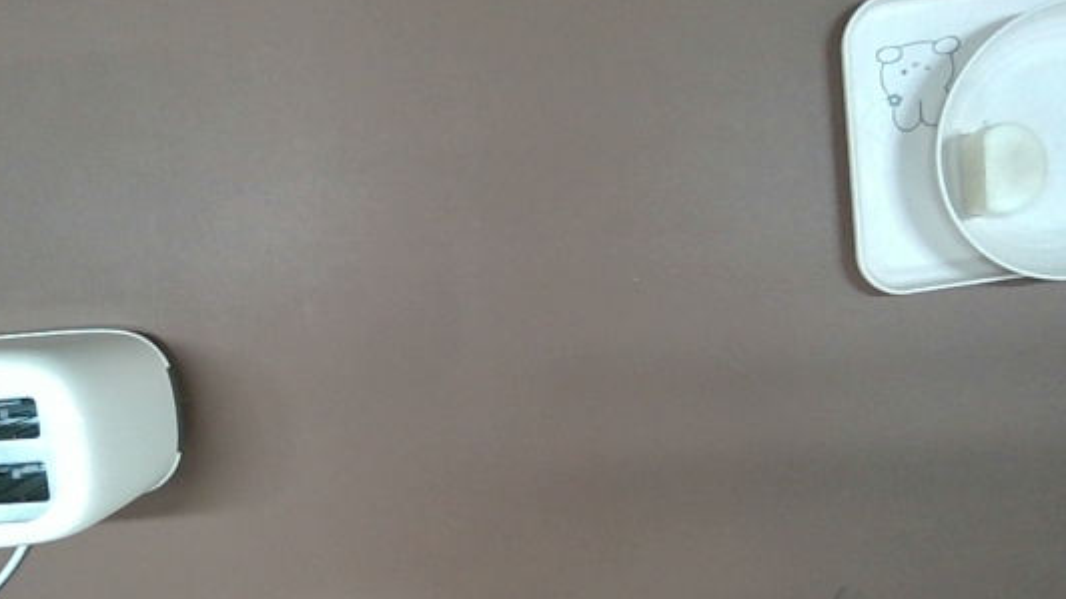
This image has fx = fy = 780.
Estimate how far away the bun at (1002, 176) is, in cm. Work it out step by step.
Physical size ≈ 6.7 cm
Opposite edges: (1002, 125), (1002, 215)
Size in pixels = 215 − 125 = 90 px
Depth = focal length × physical size ÷ size in pixels = 780 × 6.7 ÷ 90 = 58.1 cm
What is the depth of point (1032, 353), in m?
0.606
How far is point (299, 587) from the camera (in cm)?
66.5
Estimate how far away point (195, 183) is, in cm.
61.8
